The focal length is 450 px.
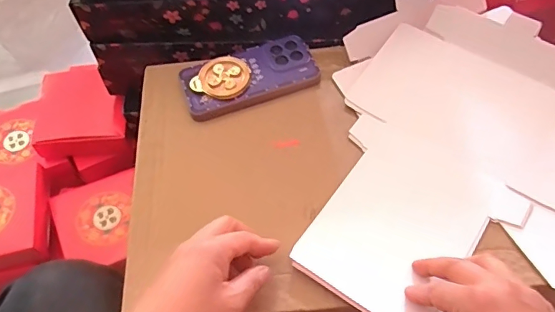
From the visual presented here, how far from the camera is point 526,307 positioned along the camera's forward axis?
11.27 inches

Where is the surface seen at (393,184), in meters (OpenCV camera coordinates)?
(0.114, 0.028, 0.438)

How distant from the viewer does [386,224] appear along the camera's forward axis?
1.384ft

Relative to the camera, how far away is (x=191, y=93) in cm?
49.5

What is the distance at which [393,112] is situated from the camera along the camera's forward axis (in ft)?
1.555

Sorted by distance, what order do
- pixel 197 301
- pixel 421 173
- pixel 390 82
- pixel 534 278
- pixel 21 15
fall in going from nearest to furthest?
1. pixel 197 301
2. pixel 534 278
3. pixel 421 173
4. pixel 390 82
5. pixel 21 15

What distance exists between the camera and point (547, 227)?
402mm

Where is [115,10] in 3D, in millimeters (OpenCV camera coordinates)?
(-188, -169, 519)

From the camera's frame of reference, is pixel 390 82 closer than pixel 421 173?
No

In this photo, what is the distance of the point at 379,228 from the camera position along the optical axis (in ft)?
1.387

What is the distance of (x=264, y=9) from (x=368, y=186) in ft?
0.812

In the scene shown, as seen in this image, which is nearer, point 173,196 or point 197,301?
point 197,301

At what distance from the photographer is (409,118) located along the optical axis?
470mm

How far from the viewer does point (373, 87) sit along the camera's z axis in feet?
1.607

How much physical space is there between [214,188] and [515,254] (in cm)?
28.4

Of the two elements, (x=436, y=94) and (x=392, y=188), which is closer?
(x=392, y=188)

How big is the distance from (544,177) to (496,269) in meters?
0.149

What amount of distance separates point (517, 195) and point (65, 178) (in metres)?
0.590

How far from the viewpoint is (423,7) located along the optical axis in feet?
1.692

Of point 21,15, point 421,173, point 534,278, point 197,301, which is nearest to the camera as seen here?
point 197,301

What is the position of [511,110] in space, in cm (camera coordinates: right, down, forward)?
(24.0, -4.7, 46.0)

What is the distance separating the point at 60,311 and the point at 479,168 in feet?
1.311

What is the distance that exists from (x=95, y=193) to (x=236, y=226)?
0.325 m
